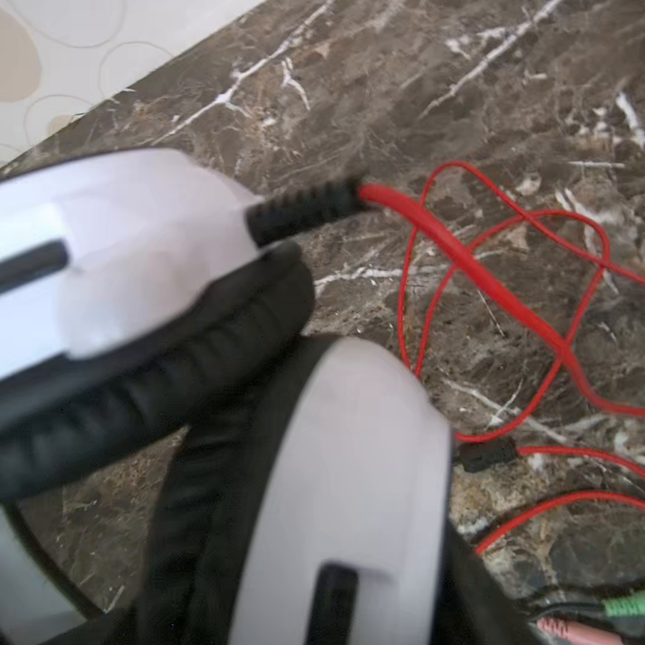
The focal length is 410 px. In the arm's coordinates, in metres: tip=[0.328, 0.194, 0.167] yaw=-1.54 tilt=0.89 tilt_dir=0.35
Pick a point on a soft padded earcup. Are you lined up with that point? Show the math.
Soft padded earcup: pixel (170, 639)
Going straight down, the gripper lands at: (316, 540)
Gap right in the image: about -0.008 m
Gap up in the image: about -0.009 m
Image right, in the arm's axes = (cos(yaw), sin(yaw)) = (cos(-1.54), sin(-1.54)) = (0.031, -1.000)
Image up, in the arm's axes = (-sin(yaw), cos(yaw)) = (1.000, 0.031)
Move = gap right * image right + gap up * image up = -0.008 * (0.031, -1.000) + (-0.009) * (1.000, 0.031) = (-0.009, 0.008) m
Target = tip + move = (0.328, 0.194) + (-0.009, 0.008) = (0.319, 0.202) m
Length of the move = sqrt((-0.009)^2 + 0.008^2) = 0.012 m
Lined up (within 0.02 m)? 0.012 < 0.02, so yes
